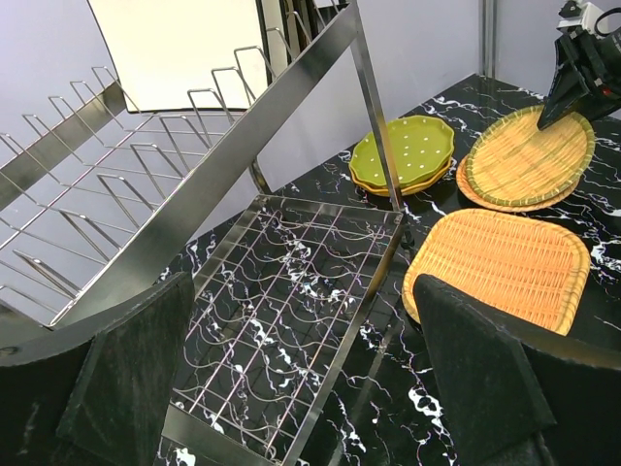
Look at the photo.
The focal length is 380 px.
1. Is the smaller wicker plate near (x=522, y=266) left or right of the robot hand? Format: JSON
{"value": "right"}
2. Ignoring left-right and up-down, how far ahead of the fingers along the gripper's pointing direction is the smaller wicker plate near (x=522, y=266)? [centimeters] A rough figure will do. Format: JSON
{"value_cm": 21}
